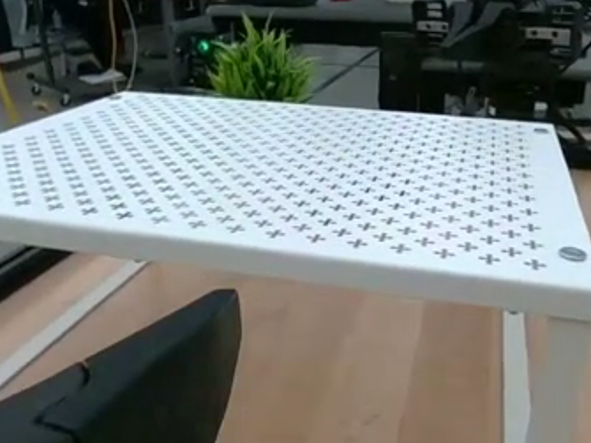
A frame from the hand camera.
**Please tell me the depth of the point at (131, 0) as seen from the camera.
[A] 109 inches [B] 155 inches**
[B] 155 inches

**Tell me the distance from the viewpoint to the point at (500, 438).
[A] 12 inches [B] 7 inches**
[A] 12 inches

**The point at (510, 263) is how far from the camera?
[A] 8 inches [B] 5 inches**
[A] 8 inches

